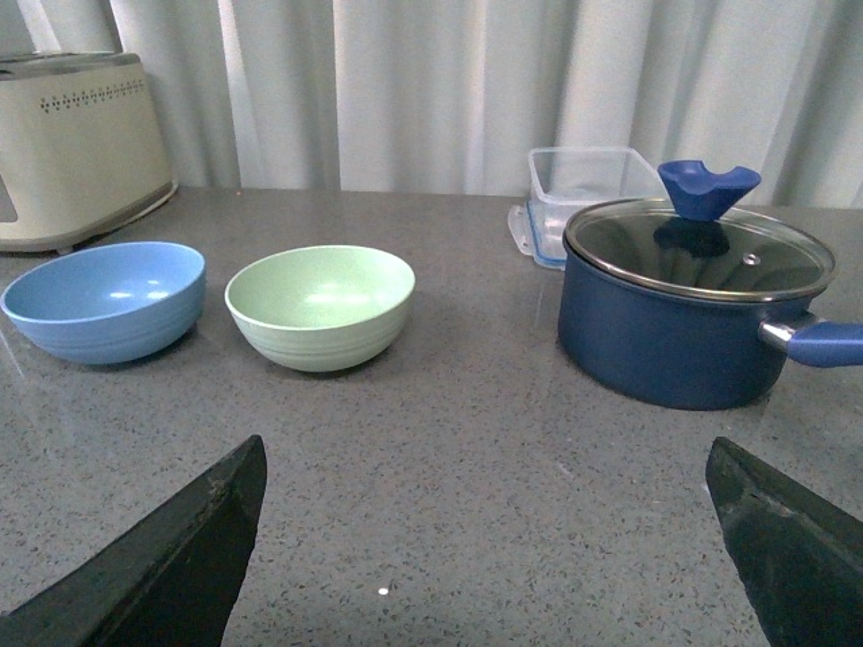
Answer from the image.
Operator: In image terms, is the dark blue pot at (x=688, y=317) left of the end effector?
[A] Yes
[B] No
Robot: [B] No
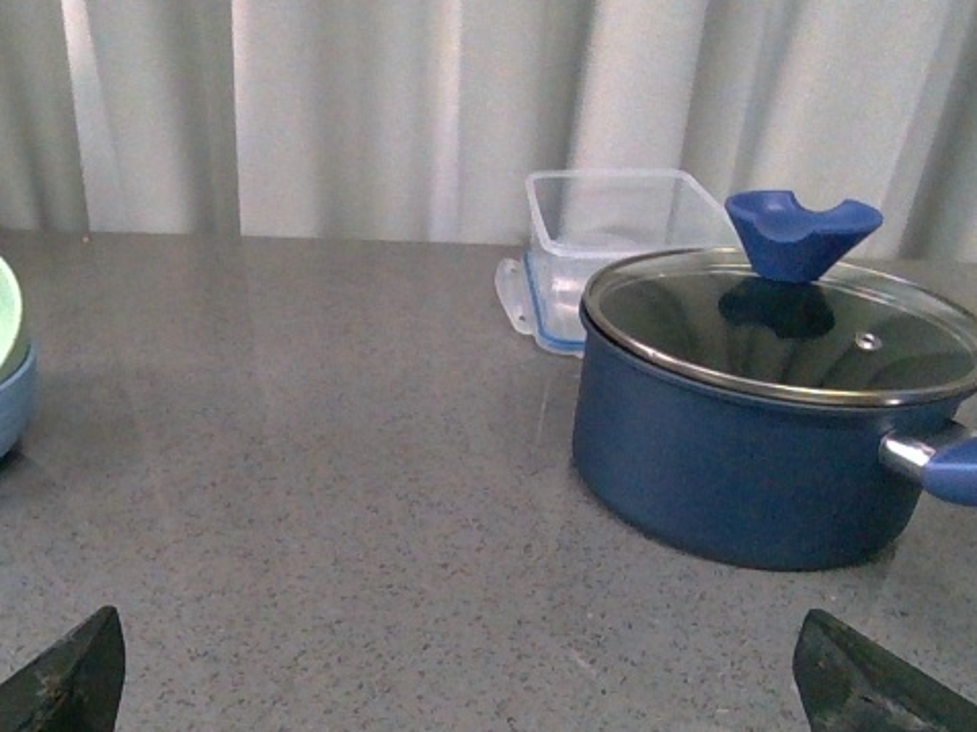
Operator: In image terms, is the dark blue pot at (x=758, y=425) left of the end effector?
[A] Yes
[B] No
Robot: [B] No
